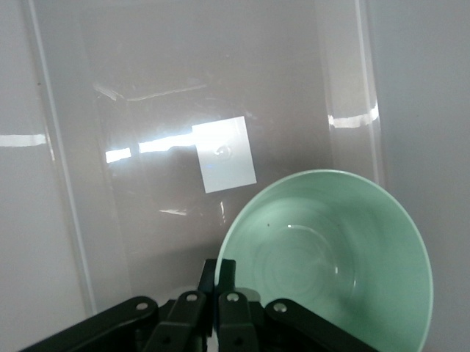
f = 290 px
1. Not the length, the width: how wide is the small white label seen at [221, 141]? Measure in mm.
About 35 mm.
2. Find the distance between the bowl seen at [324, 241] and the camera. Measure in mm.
I'd say 192 mm.
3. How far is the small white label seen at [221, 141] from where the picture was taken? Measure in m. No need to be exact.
It's about 0.19 m away.
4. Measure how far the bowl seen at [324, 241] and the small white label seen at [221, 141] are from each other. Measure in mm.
Just about 97 mm.
